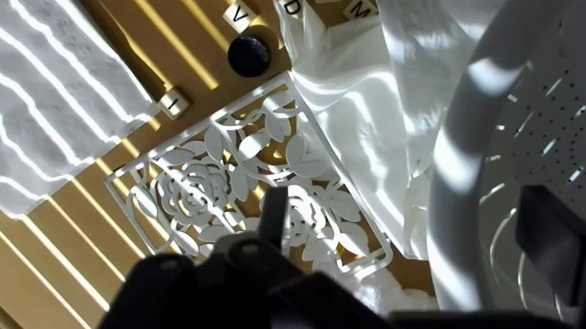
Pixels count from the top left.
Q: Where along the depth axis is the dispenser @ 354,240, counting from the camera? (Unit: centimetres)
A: I don't see any dispenser in this image.
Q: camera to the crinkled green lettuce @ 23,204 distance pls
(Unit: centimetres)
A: I don't see a crinkled green lettuce.
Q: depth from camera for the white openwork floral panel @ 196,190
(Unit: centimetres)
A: Approximately 35.0 cm
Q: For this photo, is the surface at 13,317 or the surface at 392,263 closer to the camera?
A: The surface at 392,263
